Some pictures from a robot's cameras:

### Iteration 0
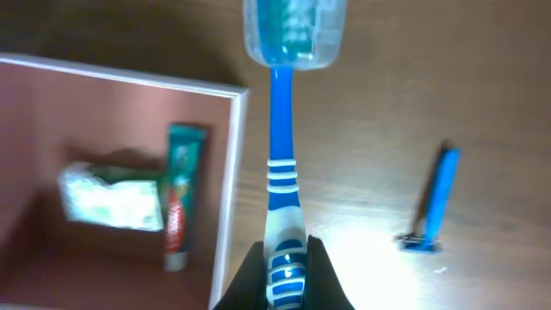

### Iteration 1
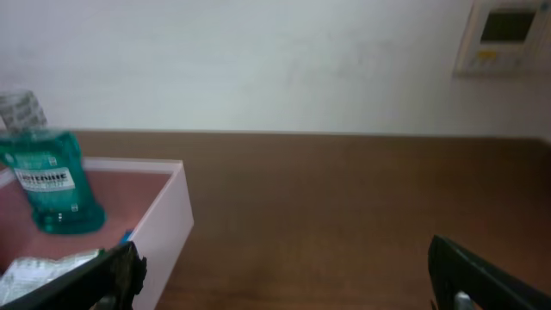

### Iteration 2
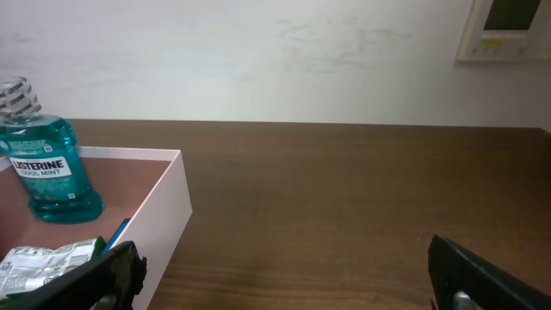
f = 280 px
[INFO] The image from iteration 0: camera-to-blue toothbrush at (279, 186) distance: 8.6 centimeters.
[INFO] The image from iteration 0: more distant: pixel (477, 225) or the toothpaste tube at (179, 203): Pixel (477, 225).
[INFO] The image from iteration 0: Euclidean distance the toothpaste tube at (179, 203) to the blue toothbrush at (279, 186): 19.5 centimeters.
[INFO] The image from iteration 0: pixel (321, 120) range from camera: 26.3 centimeters.
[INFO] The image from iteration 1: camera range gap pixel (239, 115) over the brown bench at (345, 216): 24.0 centimeters.
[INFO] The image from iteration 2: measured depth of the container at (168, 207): 28.7 centimeters.
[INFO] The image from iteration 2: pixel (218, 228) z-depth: 34.0 centimeters.
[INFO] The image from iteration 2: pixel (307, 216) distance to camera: 36.1 centimeters.
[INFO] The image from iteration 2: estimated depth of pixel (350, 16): 51.5 centimeters.
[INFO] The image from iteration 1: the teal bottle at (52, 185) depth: 30.5 centimeters.
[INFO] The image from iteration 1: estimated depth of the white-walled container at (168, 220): 28.5 centimeters.
